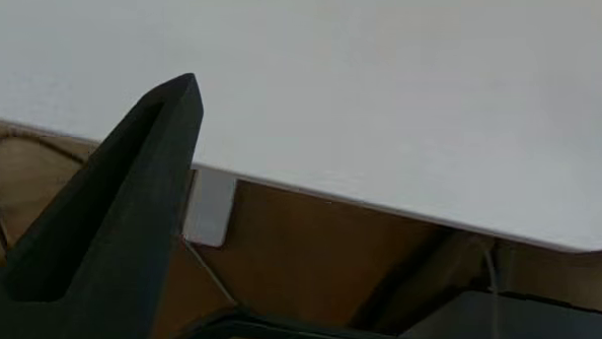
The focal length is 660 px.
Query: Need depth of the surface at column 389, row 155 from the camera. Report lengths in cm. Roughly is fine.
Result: 35cm.
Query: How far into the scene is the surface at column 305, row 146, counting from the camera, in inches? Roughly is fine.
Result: 14in.
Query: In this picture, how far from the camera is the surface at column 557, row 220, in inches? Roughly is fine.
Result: 14in.
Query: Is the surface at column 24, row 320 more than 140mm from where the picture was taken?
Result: No.
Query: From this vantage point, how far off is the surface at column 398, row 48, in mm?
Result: 366mm.
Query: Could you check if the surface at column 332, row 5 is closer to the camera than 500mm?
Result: Yes.
